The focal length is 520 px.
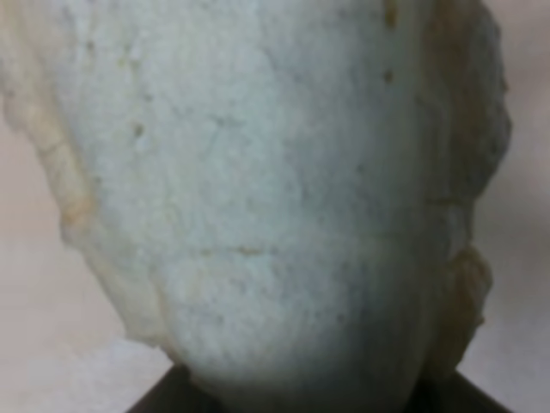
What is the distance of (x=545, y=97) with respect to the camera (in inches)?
8.30

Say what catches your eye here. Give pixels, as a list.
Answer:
- loaf [275, 171]

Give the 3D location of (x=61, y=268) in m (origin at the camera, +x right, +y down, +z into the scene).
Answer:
(-0.089, 0.027, 0.221)

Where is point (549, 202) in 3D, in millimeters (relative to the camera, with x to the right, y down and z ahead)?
(115, -1, 221)

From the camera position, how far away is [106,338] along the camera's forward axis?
0.794ft

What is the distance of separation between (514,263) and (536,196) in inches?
1.25

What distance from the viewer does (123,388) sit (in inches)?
10.05

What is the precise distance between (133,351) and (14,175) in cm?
9.8

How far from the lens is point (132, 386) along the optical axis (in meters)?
0.255

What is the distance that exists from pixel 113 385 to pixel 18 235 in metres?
0.090

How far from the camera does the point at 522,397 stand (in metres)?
0.256

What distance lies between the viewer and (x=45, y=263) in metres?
0.218

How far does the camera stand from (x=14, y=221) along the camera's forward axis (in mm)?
208

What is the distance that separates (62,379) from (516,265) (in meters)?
0.215

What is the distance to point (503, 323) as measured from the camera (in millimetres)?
246
